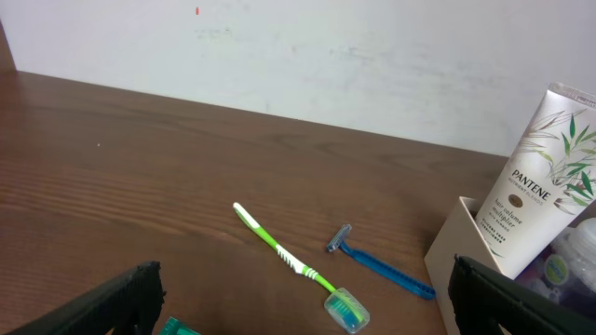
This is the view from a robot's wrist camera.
Prompt: Would the blue razor @ (379,266) have to shift left in the image to move horizontally toward the white tube @ (543,192)?
Response: No

Prompt: Which way would a fan aimed from the blue razor @ (379,266) at the white tube @ (543,192) push the air, right or left as seen by the camera?
Response: Right

Prompt: Suppose someone nudged the green toothbrush @ (348,312) closer to the gripper. In the camera's view, would it shift right or left?
Response: Left

